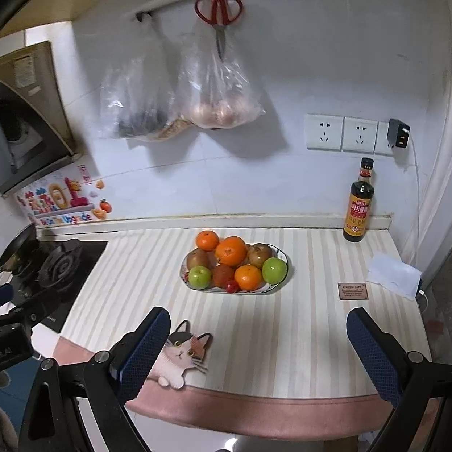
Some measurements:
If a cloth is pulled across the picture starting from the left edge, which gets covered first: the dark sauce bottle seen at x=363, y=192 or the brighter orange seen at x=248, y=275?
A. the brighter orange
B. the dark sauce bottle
A. the brighter orange
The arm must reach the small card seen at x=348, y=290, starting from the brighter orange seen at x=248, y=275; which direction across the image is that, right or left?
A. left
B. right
B. right
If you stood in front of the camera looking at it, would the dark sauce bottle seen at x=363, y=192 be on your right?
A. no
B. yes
A. no
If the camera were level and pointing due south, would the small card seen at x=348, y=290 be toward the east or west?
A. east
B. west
B. west
